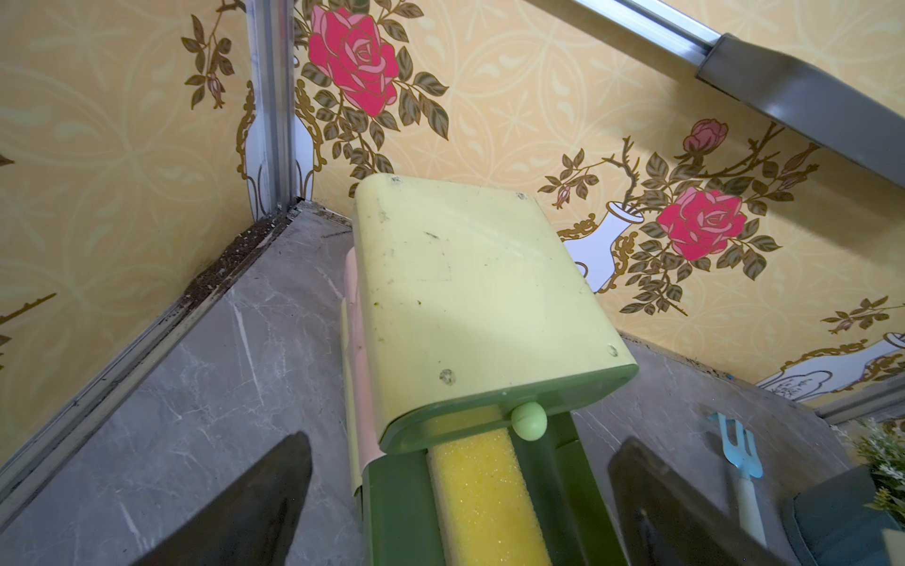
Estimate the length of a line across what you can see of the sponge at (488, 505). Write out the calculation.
Real span ≈ 7.3 cm
Edge pixels: (440, 519), (530, 495)
Span in pixels = √((530 − 440)² + (519 − 495)²) = 93 px
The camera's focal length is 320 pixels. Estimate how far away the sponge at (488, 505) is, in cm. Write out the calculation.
Distance = focal length × real span / span in pixels = 320 × 7.3 / 93 = 25.1 cm
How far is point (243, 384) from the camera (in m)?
0.34
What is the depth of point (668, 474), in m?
0.08
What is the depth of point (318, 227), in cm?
52.9
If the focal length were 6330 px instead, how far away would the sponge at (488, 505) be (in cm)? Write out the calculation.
Distance = focal length × real span / span in pixels = 6330 × 7.3 / 93 = 496.9 cm
